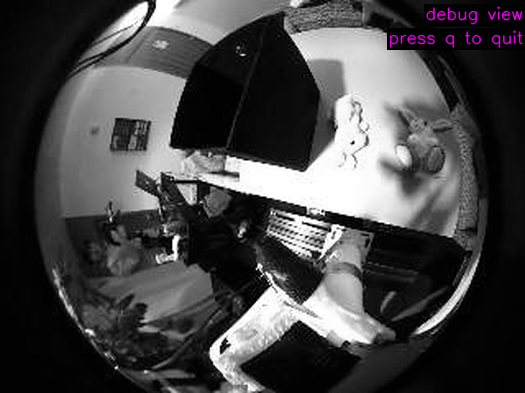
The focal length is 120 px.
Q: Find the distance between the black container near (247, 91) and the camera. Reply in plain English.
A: Roughly 11.0 centimeters.
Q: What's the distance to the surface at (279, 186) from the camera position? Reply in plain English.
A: Depth: 40.9 centimeters.
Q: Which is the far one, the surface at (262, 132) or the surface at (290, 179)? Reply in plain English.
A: The surface at (290, 179) sits farther back.
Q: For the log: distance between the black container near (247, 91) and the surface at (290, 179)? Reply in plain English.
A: Just about 30.3 centimeters.
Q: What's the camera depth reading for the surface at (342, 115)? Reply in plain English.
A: Roughly 21.3 centimeters.
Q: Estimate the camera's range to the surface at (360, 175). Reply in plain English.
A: About 26.3 centimeters from the camera.
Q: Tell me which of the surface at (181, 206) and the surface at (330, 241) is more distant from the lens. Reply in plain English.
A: The surface at (181, 206) is deeper.
